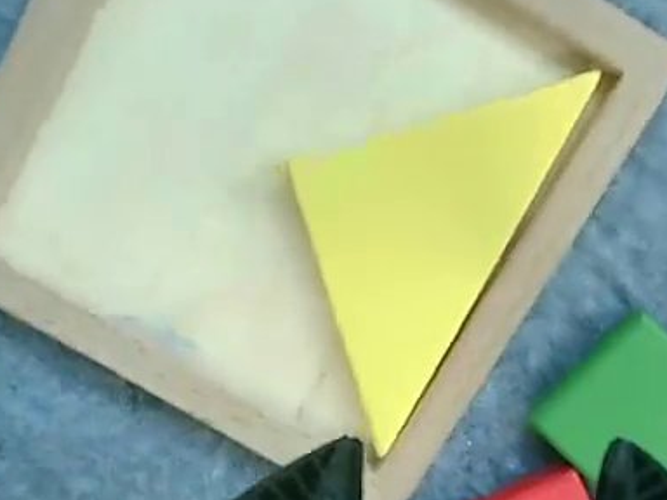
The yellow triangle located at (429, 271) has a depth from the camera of 16.6 cm.
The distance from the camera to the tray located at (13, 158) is 17.6 cm.
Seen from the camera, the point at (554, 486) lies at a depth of 16.8 cm.
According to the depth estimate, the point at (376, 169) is 16.7 cm from the camera.
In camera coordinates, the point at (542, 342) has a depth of 17.5 cm.
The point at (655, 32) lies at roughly 16.8 cm from the camera.
